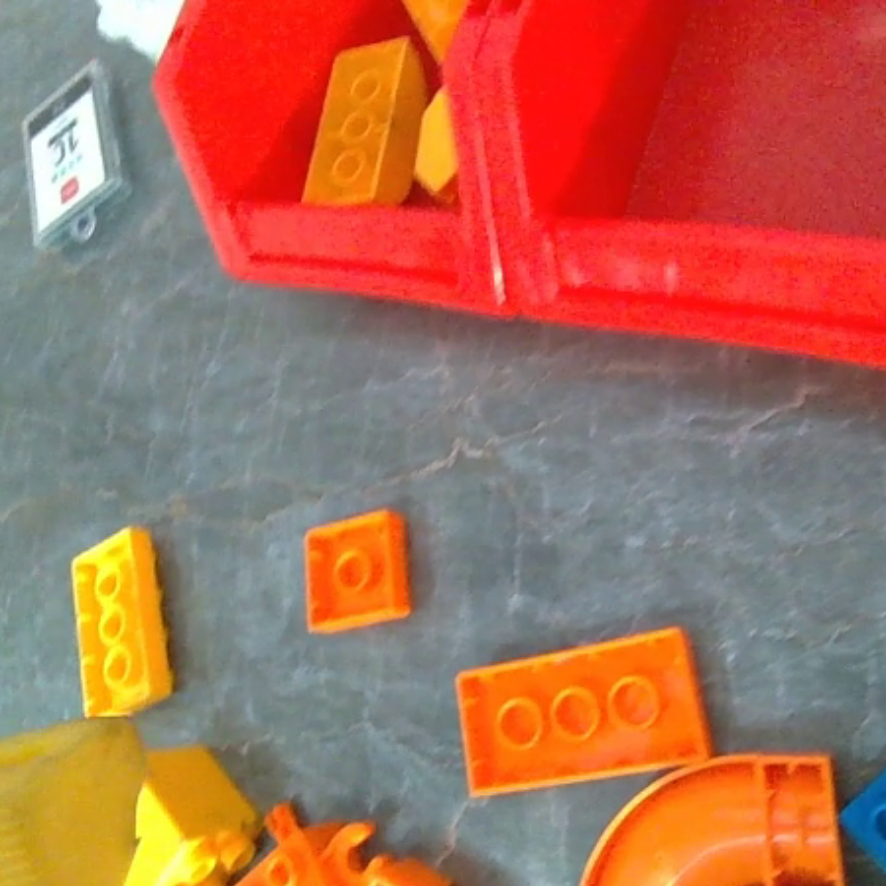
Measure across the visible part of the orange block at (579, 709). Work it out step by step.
True span ≈ 3.2 cm
Edge pixels: (570, 651), (591, 779)
Span in pixels = √((591 - 570)² + (779 - 651)²) = 130 px
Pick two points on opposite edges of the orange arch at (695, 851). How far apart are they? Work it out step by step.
True span ≈ 5.9 cm
Edge pixels: (586, 865), (837, 835)
Span in pixels = √((837 - 586)² + (865 - 835)²) = 253 px
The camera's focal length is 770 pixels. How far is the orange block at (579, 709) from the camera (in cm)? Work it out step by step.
Depth = focal length × true span / span in pixels = 770 × 3.2 / 130 = 19.0 cm
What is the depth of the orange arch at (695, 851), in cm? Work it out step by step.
Depth = focal length × true span / span in pixels = 770 × 5.9 / 253 = 18.0 cm
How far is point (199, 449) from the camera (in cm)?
29.8
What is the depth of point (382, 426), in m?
0.26
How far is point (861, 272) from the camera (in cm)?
16.6
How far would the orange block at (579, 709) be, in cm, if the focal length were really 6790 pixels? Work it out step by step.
Depth = focal length × true span / span in pixels = 6790 × 3.2 / 130 = 167.1 cm
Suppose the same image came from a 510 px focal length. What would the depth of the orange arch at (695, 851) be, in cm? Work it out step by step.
Depth = focal length × true span / span in pixels = 510 × 5.9 / 253 = 11.9 cm
